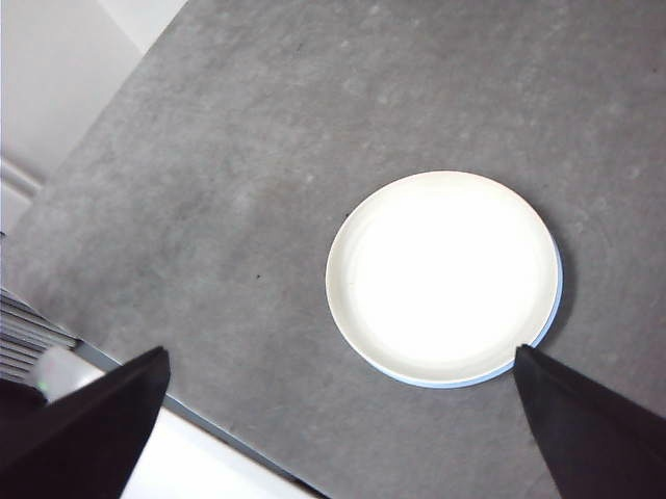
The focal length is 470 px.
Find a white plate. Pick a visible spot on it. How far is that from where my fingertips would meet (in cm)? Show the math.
Where the fingertips would meet: pixel (345, 360), depth: about 12.3 cm
White plate: pixel (444, 267), depth: about 44.2 cm
Ahead = object depth - fingertip depth = 44.2 - 12.3 = 31.9 cm
Right of the fingertips: about 9.7 cm
Down from the fingertips: about -1.1 cm
Straight-line distance = sqrt(ahead^2 + right^2 + down^2) = sqrt(31.9^2 + 9.7^2 + (-1.1)^2) = 33.4 cm
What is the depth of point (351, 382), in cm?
42.9
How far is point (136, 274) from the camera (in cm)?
59.2
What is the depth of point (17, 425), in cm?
8.4
